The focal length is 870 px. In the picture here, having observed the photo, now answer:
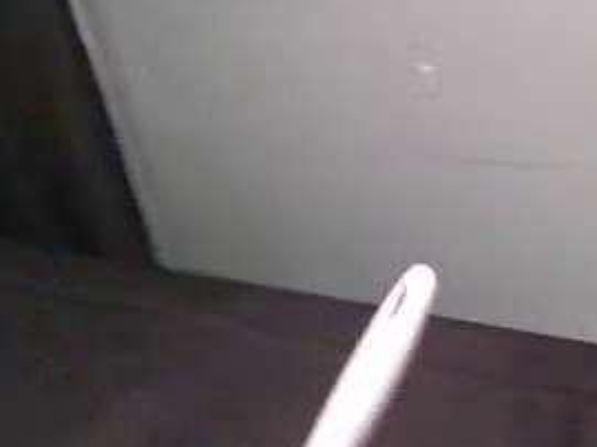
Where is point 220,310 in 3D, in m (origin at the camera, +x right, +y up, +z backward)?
(-0.045, -0.052, -0.535)

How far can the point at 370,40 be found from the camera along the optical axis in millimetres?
784

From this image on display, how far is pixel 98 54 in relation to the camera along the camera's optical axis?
0.99 metres

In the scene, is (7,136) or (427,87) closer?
(427,87)

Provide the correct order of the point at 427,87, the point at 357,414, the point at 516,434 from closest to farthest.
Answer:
the point at 357,414
the point at 516,434
the point at 427,87

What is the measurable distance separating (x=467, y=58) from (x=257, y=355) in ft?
1.20

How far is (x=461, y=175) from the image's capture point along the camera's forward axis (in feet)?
2.62

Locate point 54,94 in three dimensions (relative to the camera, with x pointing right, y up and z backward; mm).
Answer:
(-253, 137, -969)

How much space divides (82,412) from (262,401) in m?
0.10

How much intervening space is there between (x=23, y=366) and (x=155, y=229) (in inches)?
22.02

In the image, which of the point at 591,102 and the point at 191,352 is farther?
the point at 591,102

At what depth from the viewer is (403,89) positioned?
0.79 meters

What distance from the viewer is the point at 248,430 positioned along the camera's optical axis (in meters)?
0.44

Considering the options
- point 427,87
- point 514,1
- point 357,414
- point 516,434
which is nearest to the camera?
point 357,414

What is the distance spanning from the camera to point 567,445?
37.8 cm

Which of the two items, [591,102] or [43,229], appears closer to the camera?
[591,102]

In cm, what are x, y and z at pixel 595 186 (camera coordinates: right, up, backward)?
(25.6, 3.2, -72.3)

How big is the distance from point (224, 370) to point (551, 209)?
15.44 inches

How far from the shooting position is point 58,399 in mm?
498

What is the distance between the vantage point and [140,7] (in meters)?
0.93

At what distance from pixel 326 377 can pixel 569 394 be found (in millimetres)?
126

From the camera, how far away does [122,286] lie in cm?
58.8
